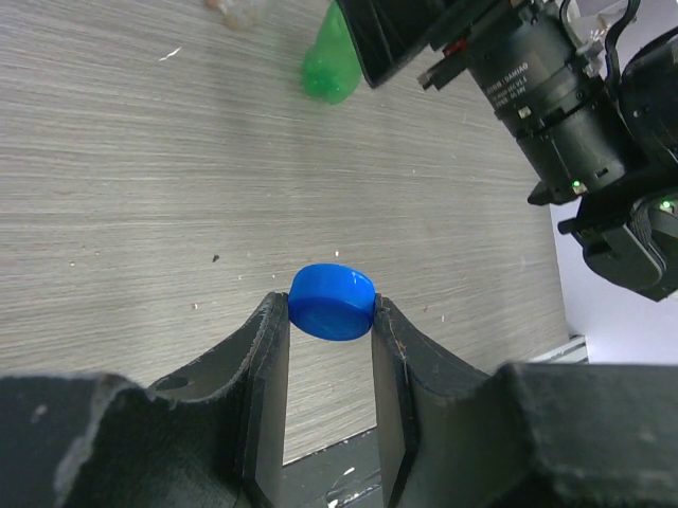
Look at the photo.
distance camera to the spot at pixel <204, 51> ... 0.377 m
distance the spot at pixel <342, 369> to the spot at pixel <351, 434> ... 0.067 m
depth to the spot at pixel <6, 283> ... 0.270 m
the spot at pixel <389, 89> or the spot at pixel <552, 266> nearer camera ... the spot at pixel <389, 89>
